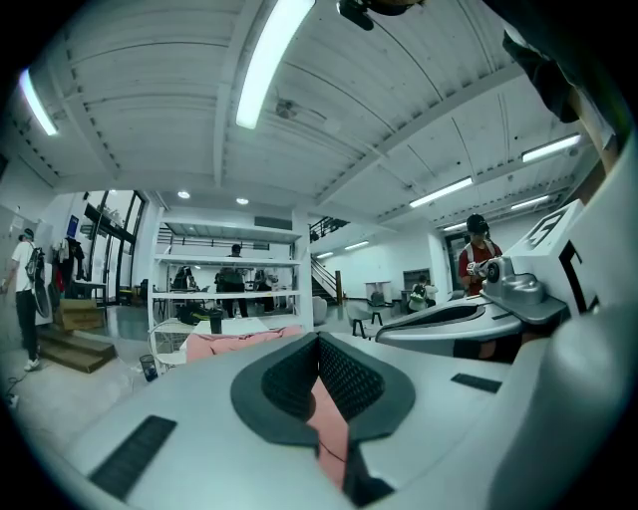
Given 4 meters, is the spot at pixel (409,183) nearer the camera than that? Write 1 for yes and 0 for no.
1
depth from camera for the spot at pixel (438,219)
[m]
Approx. 4.233 meters.
